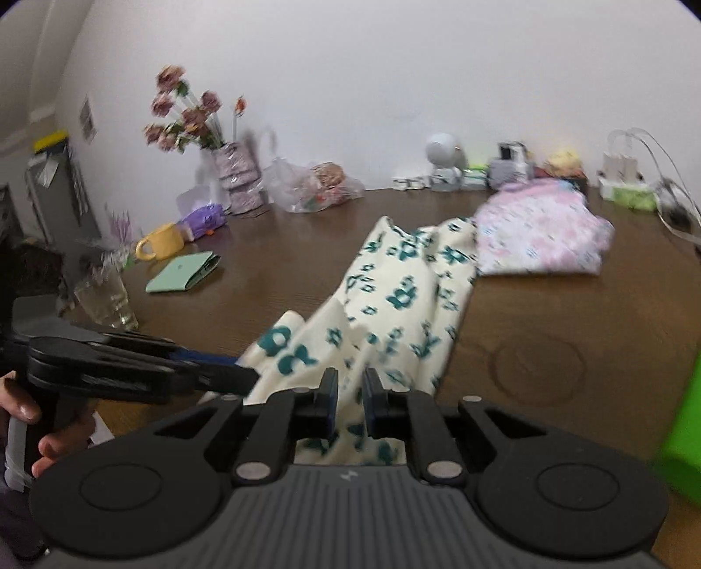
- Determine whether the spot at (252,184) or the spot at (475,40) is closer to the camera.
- It looks like the spot at (475,40) is nearer.
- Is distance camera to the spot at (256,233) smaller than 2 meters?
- yes
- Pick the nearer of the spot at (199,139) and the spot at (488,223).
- The spot at (488,223), I think.
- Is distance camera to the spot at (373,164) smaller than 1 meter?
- yes
